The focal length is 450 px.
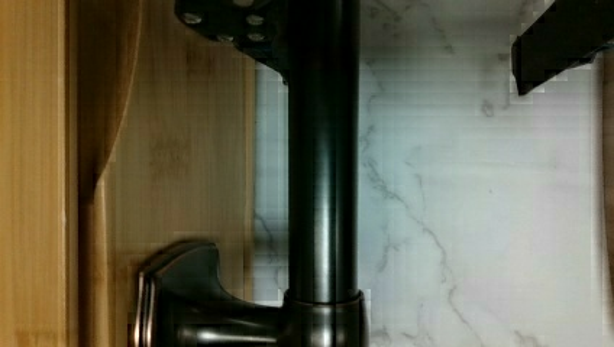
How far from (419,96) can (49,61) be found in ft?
0.503

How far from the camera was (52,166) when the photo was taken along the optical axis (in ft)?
0.335

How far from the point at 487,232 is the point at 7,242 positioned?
0.181 meters

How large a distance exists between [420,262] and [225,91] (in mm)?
119

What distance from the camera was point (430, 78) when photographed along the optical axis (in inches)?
8.17

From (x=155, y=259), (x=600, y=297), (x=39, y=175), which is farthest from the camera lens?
(x=600, y=297)

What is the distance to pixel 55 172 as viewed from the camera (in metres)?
0.102

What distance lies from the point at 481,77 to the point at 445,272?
9.1 centimetres

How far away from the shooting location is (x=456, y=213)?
0.680 ft

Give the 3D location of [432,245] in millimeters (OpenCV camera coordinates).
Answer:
(56, 36, 210)

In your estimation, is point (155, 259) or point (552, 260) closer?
point (155, 259)

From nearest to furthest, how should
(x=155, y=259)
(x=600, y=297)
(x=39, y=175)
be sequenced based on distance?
1. (x=39, y=175)
2. (x=155, y=259)
3. (x=600, y=297)

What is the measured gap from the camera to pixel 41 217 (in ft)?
0.338

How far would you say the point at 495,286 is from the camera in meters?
0.205

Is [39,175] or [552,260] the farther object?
[552,260]

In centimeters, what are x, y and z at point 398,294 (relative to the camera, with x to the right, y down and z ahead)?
(4.1, 6.0, 21.5)

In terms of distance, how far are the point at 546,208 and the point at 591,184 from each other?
0.021 meters

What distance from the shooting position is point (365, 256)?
0.715 feet

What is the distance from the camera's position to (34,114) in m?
0.102

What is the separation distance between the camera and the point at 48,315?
104 millimetres

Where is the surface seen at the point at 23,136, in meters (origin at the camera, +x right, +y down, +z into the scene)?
(-0.067, -0.007, 0.103)

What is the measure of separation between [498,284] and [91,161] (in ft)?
0.578

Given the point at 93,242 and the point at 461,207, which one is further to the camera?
the point at 461,207
